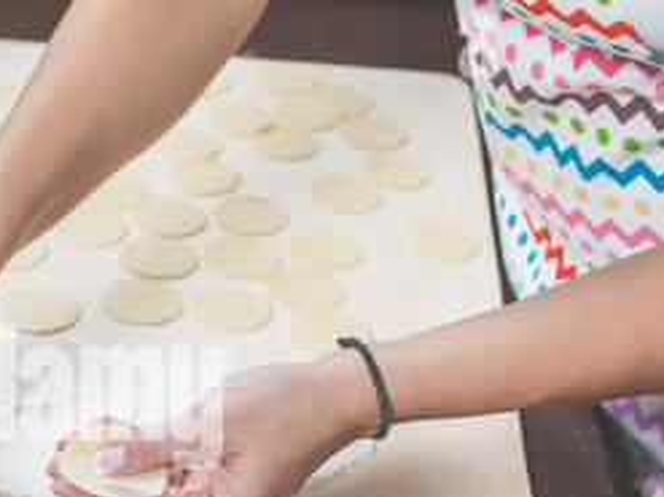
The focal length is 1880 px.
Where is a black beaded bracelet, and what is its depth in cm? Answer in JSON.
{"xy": [377, 382], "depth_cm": 109.7}
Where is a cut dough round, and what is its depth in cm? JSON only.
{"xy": [95, 476], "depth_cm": 111.1}
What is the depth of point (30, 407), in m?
1.24
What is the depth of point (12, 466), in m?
1.20
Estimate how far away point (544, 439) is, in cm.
122.4
